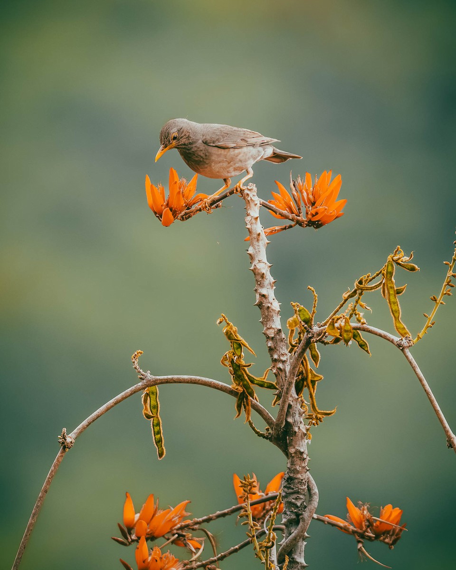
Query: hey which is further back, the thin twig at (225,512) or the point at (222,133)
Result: the point at (222,133)
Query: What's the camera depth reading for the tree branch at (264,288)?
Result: 114 cm
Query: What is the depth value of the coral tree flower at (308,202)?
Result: 120 cm
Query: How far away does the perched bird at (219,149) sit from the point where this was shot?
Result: 139 cm
